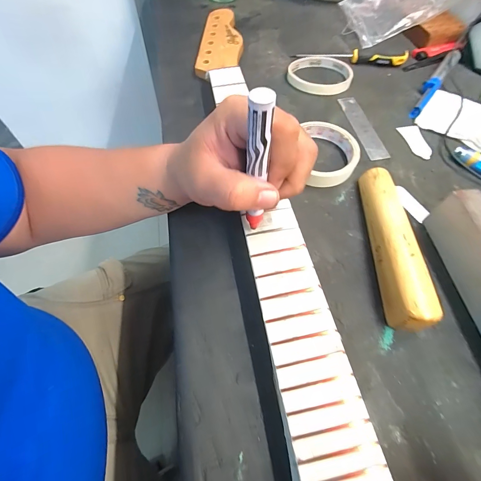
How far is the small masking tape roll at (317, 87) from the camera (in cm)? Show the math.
Edges: (286, 76), (353, 76)
Real size across the line of sight ≈ 10.1 cm
Apparent size = 353 − 286 = 67 px
Focal length ≈ 270 px
Depth = focal length × real size / apparent size = 270 × 10.1 / 67 = 40.7 cm
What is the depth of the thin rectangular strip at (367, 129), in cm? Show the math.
Edges: (345, 97), (381, 159)
Real size across the line of sight ≈ 9.6 cm
Apparent size = √((381 − 345)² + (159 − 97)²) = 72 px
Depth = focal length × real size / apparent size = 270 × 9.6 / 72 = 36.0 cm
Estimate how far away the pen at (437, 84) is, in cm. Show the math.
Edges: (460, 51), (409, 115)
Real size across the line of sight ≈ 11.8 cm
Apparent size = √((460 − 409)² + (115 − 51)²) = 82 px
Depth = focal length × real size / apparent size = 270 × 11.8 / 82 = 38.9 cm
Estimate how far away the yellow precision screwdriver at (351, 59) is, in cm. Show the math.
Edges: (293, 55), (408, 59)
Real size across the line of sight ≈ 17.9 cm
Apparent size = √((408 − 293)² + (59 − 55)²) = 115 px
Depth = focal length × real size / apparent size = 270 × 17.9 / 115 = 42.0 cm
